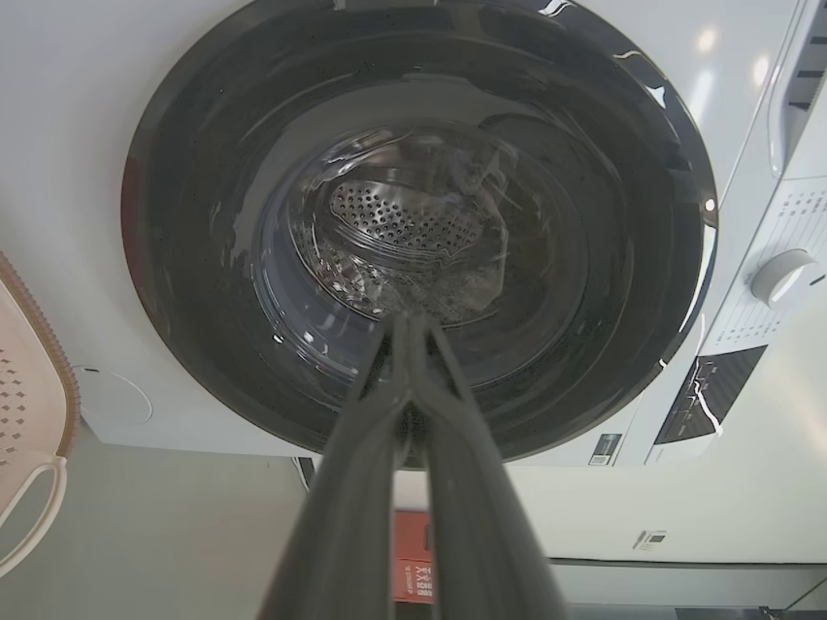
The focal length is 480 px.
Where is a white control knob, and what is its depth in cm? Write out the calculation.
Pixel: (784, 281)
Opposite edges: (764, 302), (810, 256)
Size in pixels = sqrt((810 - 764)**2 + (302 - 256)**2) = 65 px
Actual size ~ 6.0 cm
Distance from the camera = focal length * actual size / size in pixels = 480 * 6.0 / 65 = 44.3 cm
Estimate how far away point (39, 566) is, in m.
0.612
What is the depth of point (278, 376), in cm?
53.2
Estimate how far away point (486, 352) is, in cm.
53.8
